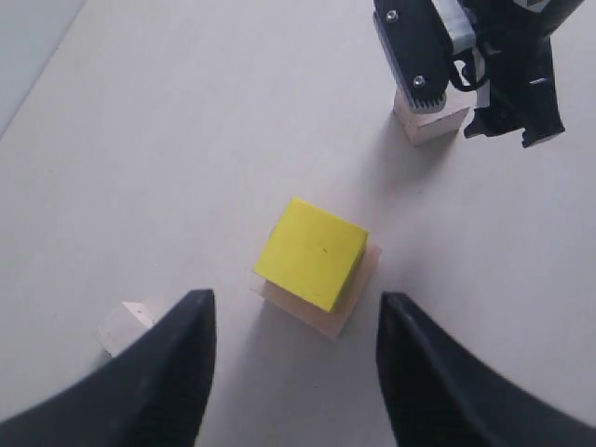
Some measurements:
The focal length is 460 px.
> What's the approach-axis offset to the small cube @ (125,326) from the fingertips in cm? No need to be exact. Reply in plain English.
The small cube @ (125,326) lies ahead of the gripper tips, along the gripper axis, by 25 cm.
> How far must the end effector move forward until its tips are level with the yellow cube @ (310,252) in cm? No need to be exact. Reply in plain English.
In the gripper's forward direction, the gap from the tips to the yellow cube @ (310,252) measures 18 cm.
> How far must I translate sideways so my jaws align with the small cube @ (125,326) in cm? No need to be exact. Reply in plain English.
Measured sideways from the fingers, the position of the small cube @ (125,326) is 16 cm to the left.
